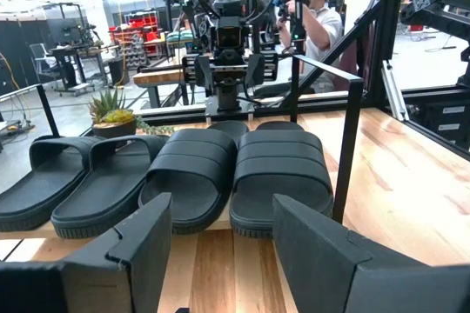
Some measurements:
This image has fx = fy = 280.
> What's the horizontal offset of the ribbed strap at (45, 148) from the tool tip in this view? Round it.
0.24 meters to the left
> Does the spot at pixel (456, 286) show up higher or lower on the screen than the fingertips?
lower
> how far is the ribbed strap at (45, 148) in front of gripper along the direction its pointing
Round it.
0.30 meters
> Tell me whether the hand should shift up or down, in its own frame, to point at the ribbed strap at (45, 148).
down
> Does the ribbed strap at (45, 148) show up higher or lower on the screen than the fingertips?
higher
